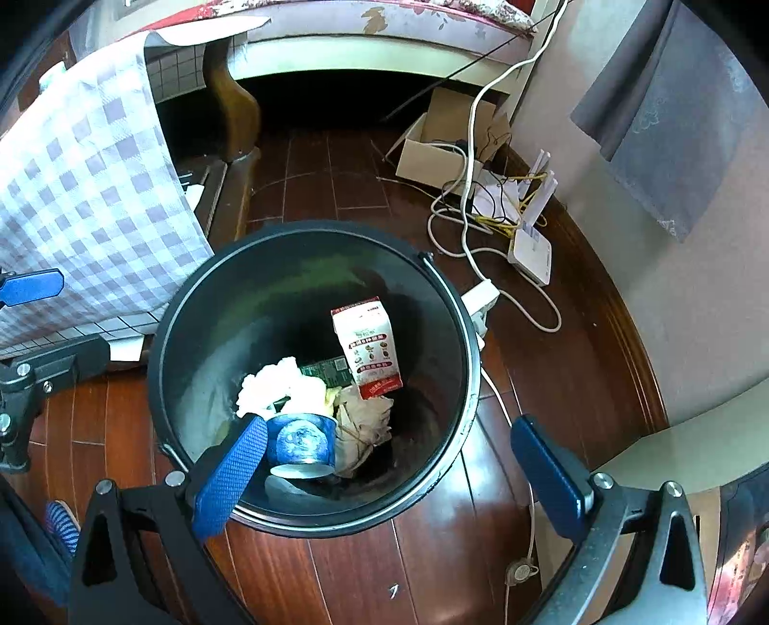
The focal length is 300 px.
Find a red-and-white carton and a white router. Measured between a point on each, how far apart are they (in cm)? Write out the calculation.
Red-and-white carton: at (368, 346), depth ≈ 28.8 cm
White router: at (530, 250), depth ≈ 56.9 cm
Gap in the image plane ≈ 37.9 cm
Depth gap = 56.9 - 28.8 = 28.1 cm
Total distance = √(gap in the image plane² + depth gap²) = √(37.9² + 28.1²) = 47.2 cm
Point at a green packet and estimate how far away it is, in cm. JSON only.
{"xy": [326, 370], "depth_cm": 37.7}
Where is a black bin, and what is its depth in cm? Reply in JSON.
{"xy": [461, 307], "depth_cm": 21.6}
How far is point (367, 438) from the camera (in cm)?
31.6
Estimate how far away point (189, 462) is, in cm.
14.3
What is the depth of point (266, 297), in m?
0.283
